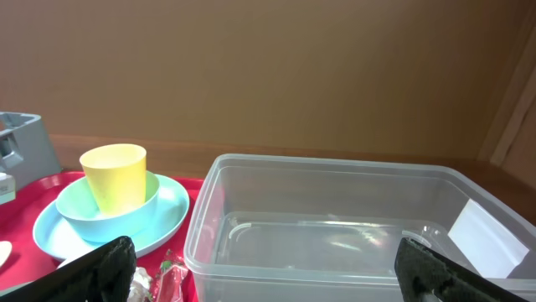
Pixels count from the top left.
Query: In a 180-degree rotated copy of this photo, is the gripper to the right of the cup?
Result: No.
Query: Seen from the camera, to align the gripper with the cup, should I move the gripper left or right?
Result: Left.
